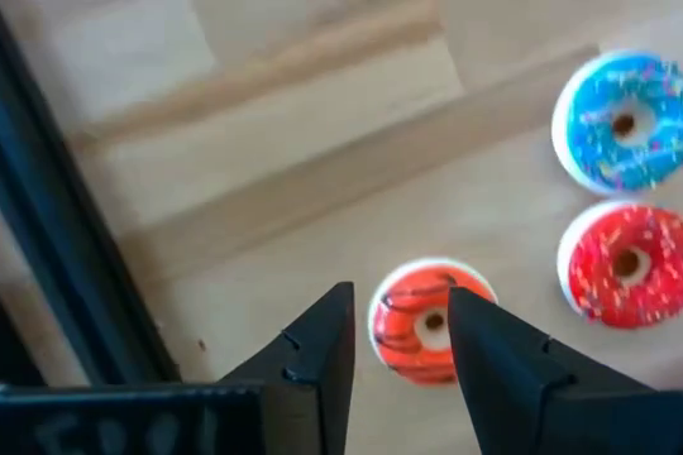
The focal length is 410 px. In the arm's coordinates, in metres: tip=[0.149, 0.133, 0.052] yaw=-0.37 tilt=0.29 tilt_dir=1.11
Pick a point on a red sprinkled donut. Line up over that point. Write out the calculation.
Red sprinkled donut: pixel (627, 263)
Where the gripper would land: (391, 268)
Gap right in the picture ≈ 0.092 m
Gap up in the picture ≈ 0.003 m
Picture right, in the arm's axes = (cos(yaw), sin(yaw)) = (cos(-0.37), sin(-0.37)) = (0.932, -0.362)
Picture up, in the arm's axes = (-sin(yaw), cos(yaw)) = (0.362, 0.932)
Move = gap right · picture right + gap up · picture up = 0.092 · (0.932, -0.362) + 0.003 · (0.362, 0.932) = (0.087, -0.031) m
New position = tip + move = (0.149, 0.133) + (0.087, -0.031) = (0.236, 0.102) m
Distance to move = √(0.087² + (-0.031)²) = 0.092 m
Already lined up (within 0.02 m)? 0.092 ≥ 0.02, so no
